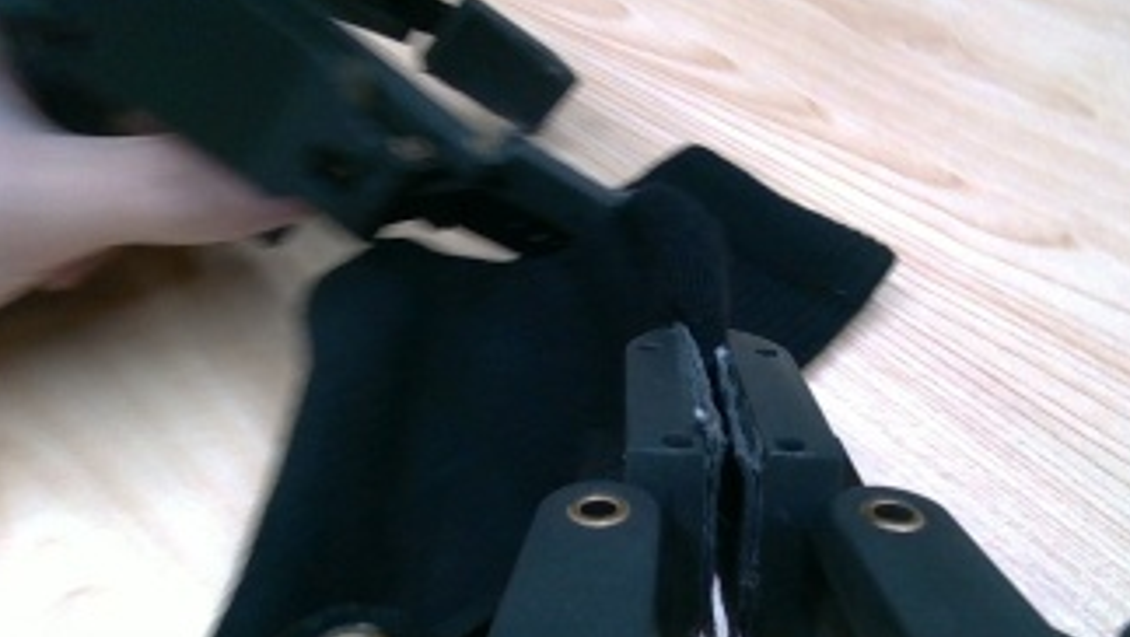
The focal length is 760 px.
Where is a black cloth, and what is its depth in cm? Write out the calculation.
Position in the image: (463, 407)
Edges: (238, 583), (745, 175)
Size in the image = sqrt((745 - 238)**2 + (583 - 175)**2) = 651 px
True size ~ 15.3 cm
Distance from the camera = focal length * true size / size in the image = 760 * 15.3 / 651 = 17.9 cm
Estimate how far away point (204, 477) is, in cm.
15.9
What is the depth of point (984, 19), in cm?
26.6
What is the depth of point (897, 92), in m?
0.24
